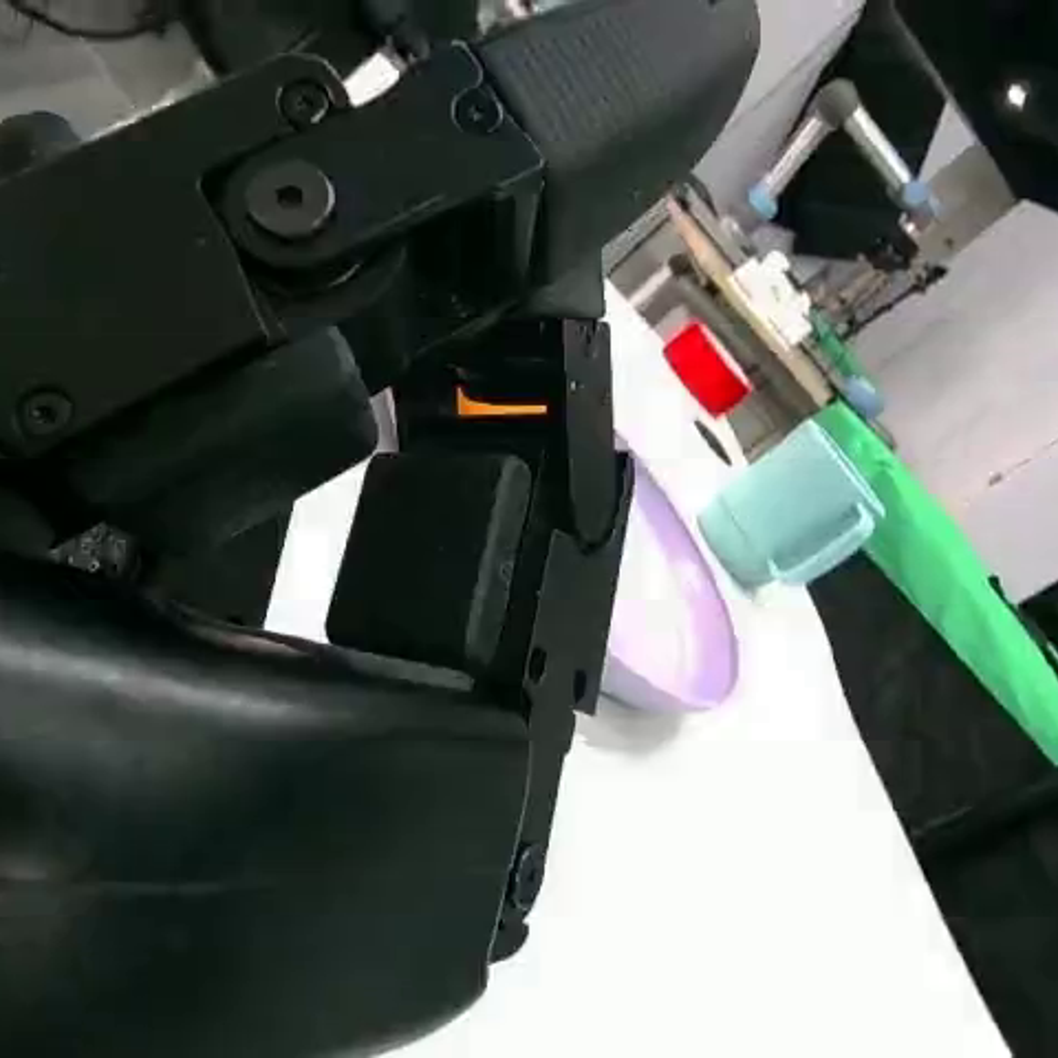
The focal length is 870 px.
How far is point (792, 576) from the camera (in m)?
0.523
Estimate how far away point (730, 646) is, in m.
0.352
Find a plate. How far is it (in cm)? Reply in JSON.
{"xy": [684, 627], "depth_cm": 37.0}
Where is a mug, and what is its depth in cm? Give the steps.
Position in the image: (794, 510)
Edges: (750, 466), (830, 568)
Apparent size = √((830 - 750)² + (568 - 466)²) = 130 px
True size ≈ 8.4 cm
Depth = focal length · true size / apparent size = 870 · 8.4 / 130 = 56.2 cm
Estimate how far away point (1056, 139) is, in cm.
397.4
